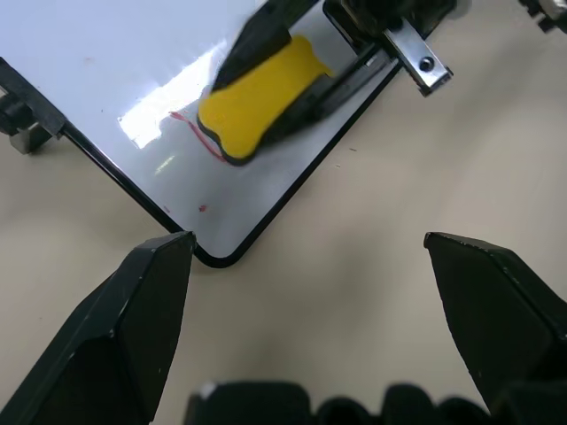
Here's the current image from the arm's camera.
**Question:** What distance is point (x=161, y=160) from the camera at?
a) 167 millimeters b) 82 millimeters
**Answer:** a) 167 millimeters

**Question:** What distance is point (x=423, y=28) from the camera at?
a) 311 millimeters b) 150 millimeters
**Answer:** b) 150 millimeters

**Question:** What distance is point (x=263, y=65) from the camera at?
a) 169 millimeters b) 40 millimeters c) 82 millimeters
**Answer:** a) 169 millimeters

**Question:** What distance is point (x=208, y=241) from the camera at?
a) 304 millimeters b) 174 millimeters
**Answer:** b) 174 millimeters

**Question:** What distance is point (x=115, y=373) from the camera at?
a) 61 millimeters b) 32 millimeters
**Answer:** a) 61 millimeters

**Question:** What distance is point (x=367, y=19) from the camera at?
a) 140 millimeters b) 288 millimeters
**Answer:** a) 140 millimeters

